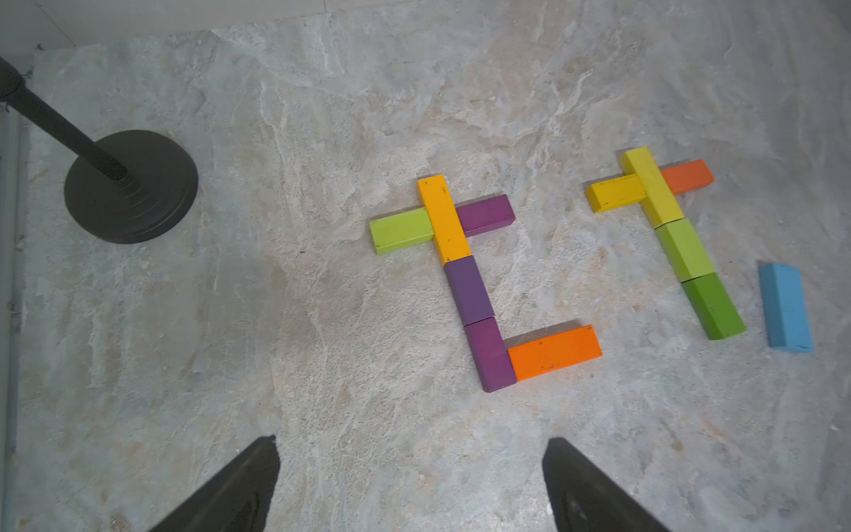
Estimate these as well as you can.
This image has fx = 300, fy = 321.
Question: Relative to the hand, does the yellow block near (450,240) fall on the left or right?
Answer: right

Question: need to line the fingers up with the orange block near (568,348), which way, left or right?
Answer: right

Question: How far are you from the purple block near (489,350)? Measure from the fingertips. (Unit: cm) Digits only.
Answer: 18.5

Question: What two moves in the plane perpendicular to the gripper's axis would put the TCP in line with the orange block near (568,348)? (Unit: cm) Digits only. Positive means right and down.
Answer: (14.2, 8.8)

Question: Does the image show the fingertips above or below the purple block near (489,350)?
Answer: below

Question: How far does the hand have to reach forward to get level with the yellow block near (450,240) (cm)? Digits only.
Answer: 21.4

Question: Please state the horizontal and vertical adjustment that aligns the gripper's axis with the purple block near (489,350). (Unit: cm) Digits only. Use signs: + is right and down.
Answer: (6.7, 8.6)

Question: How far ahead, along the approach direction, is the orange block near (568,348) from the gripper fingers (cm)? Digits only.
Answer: 15.5

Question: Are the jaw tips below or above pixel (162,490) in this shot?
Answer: above

